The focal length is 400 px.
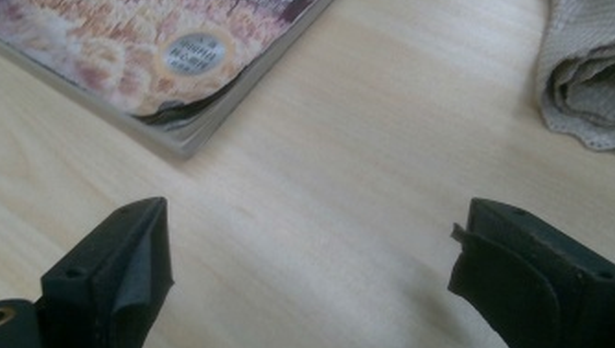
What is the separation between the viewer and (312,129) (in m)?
0.144

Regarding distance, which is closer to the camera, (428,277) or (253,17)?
(428,277)

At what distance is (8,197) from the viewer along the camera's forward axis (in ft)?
0.426

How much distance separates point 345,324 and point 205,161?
71mm

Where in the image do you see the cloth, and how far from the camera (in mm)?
(608,61), 135 mm

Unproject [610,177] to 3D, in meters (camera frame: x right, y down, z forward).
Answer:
(0.098, 0.001, 0.137)

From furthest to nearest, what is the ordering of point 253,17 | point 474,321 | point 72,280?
1. point 253,17
2. point 474,321
3. point 72,280

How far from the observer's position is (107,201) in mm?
129

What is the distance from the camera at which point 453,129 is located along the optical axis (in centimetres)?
14.6

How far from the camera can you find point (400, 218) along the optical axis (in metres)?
0.128

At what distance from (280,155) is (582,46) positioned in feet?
0.339

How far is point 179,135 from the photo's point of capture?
13.3 centimetres

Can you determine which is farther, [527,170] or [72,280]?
[527,170]

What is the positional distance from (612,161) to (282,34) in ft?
0.403

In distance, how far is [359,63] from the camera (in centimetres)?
16.0

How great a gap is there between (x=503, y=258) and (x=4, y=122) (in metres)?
0.171

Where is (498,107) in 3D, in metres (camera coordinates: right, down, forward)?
(0.069, -0.024, 0.151)

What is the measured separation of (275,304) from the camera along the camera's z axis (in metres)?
0.114
